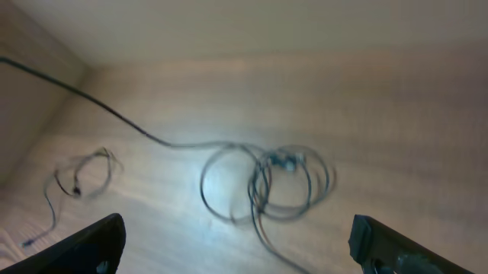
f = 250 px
the coil at [284, 180] ahead of fingertips along the gripper's pointing direction (centimetres): 26.1
left or right from the jaws to the coil at [284, 180]: right
